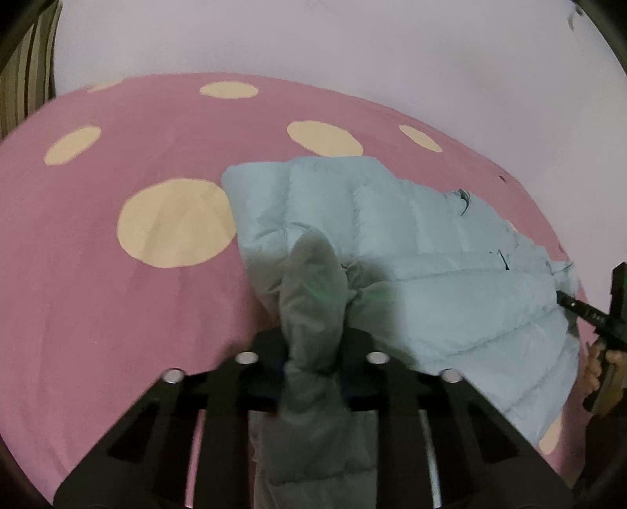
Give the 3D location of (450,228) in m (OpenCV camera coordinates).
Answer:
(0.146, -0.027, 0.229)

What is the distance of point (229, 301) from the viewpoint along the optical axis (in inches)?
5.70

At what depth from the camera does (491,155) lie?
62.2 cm

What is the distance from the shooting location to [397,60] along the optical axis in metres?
0.41

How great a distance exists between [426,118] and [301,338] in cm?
68.9

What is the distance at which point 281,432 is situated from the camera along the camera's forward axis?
8.7cm

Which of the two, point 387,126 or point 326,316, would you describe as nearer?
point 326,316

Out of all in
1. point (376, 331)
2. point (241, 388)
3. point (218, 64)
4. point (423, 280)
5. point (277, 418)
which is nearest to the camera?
point (241, 388)

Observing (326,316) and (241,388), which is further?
(326,316)

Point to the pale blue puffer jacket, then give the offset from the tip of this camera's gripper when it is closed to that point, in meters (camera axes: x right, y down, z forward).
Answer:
(411, 251), offset (0.076, -0.037, 0.046)

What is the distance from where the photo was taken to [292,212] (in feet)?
0.50

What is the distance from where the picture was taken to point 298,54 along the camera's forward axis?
40.6 cm

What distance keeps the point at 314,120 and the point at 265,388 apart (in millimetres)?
364

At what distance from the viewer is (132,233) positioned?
0.15m

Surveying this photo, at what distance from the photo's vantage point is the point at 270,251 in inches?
5.36

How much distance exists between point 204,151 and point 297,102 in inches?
8.98

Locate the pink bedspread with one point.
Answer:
(97, 282)

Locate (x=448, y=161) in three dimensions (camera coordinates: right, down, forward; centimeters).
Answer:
(28.3, -19.3, 42.5)

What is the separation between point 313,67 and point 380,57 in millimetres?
163
